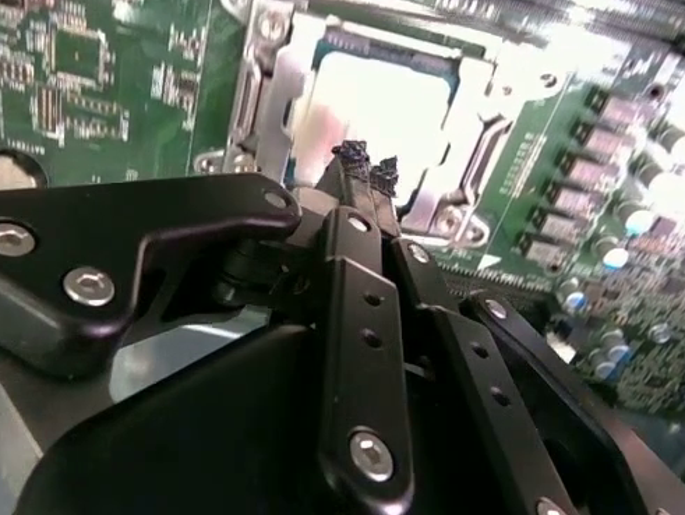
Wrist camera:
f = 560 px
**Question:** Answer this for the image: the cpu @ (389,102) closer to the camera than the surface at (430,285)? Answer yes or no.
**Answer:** No

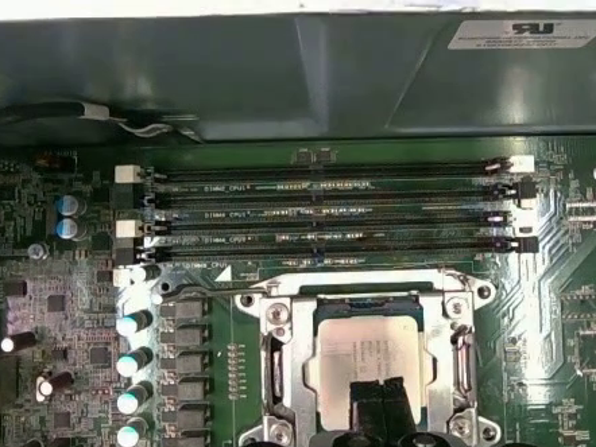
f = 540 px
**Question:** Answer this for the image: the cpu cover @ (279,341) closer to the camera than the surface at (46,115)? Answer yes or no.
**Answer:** No

